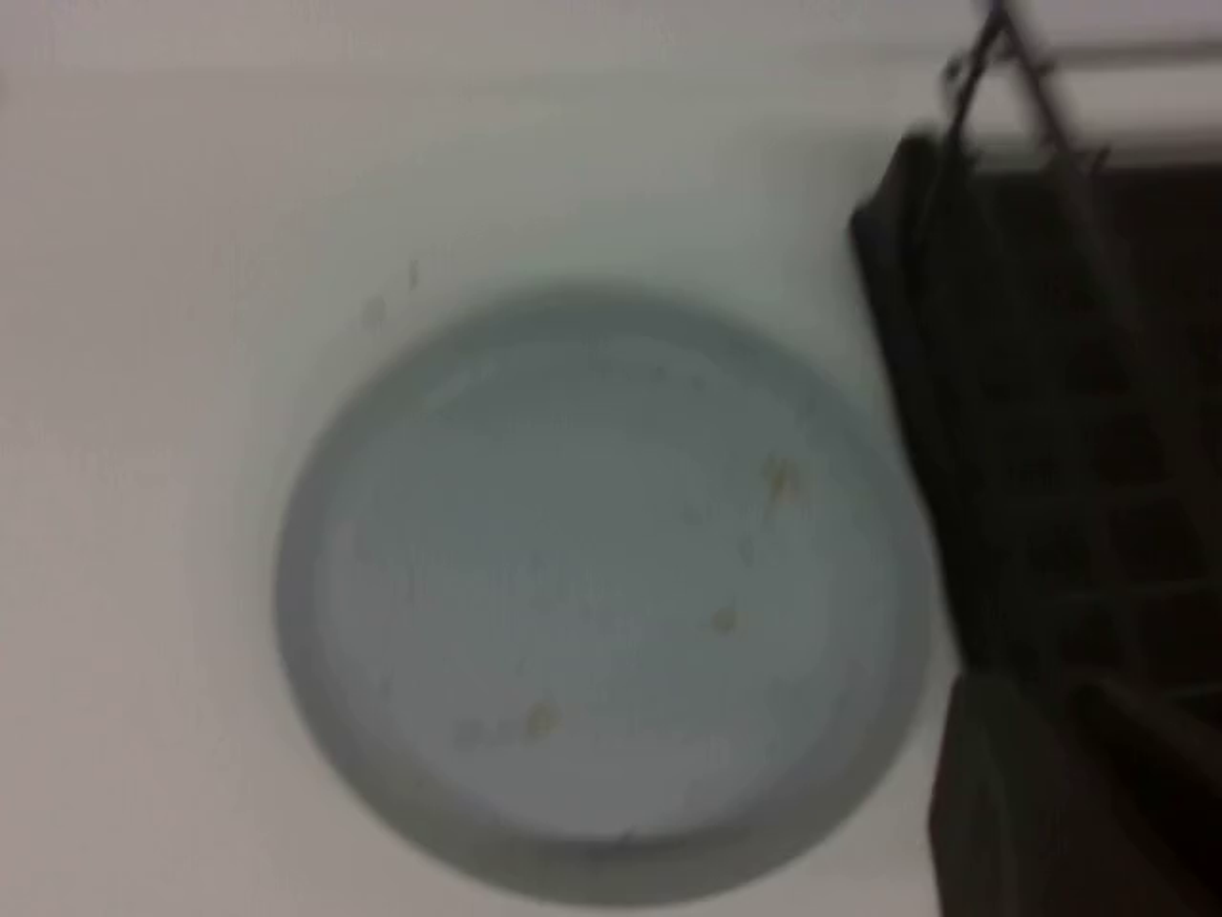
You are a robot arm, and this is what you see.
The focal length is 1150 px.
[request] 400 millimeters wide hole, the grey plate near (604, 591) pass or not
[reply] yes
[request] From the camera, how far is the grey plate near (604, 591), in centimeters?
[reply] 32.9
